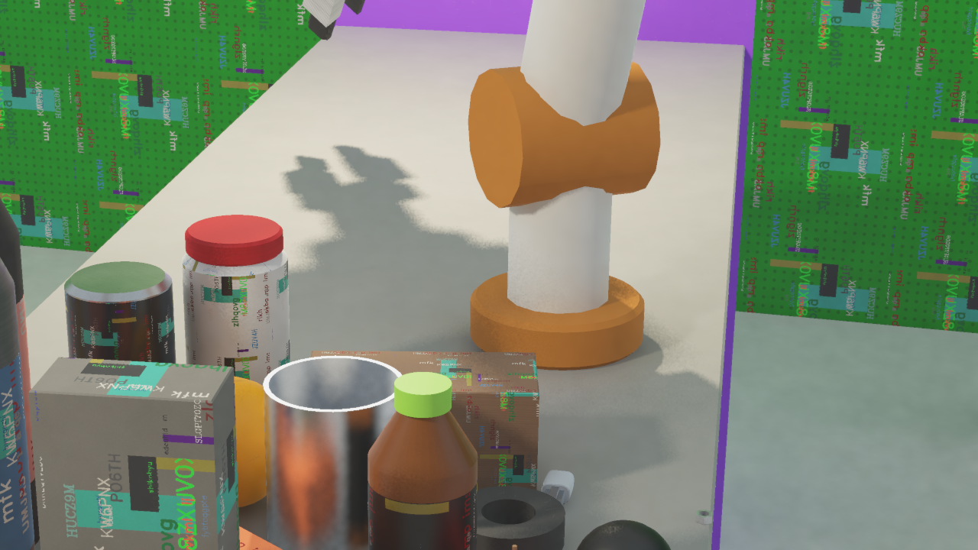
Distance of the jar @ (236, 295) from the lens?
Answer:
approx. 114.2 centimetres
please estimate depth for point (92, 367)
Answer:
approx. 87.1 centimetres
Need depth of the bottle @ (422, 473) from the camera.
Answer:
approx. 94.3 centimetres
